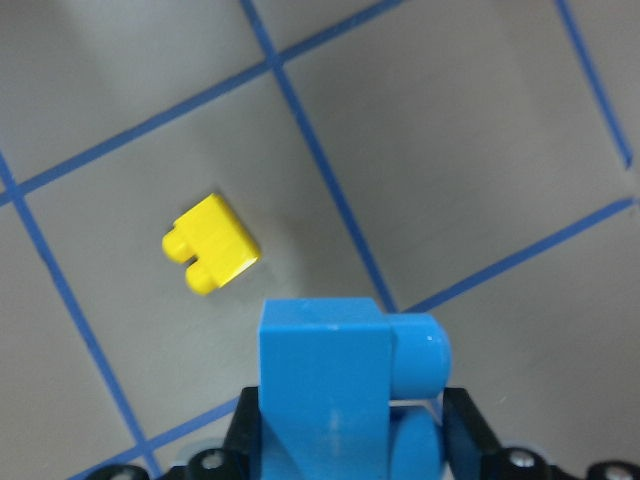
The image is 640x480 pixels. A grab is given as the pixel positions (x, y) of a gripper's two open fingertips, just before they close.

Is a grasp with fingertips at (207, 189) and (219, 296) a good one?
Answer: Yes

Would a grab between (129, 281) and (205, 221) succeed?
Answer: No

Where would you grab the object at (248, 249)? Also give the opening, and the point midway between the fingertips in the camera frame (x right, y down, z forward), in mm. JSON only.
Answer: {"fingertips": [[175, 274], [252, 216]], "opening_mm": 80, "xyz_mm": [-90, 3, 386]}

